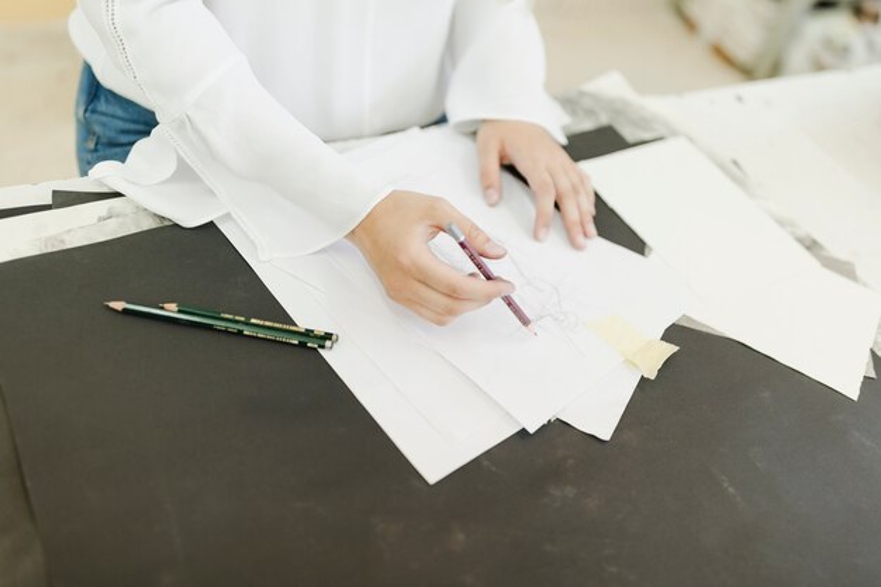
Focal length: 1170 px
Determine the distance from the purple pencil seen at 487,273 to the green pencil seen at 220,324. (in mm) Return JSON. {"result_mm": 200}
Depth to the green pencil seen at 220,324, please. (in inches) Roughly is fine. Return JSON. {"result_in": 33}
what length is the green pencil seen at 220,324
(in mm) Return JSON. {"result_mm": 167}
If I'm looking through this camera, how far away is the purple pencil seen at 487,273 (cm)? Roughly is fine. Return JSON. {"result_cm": 87}
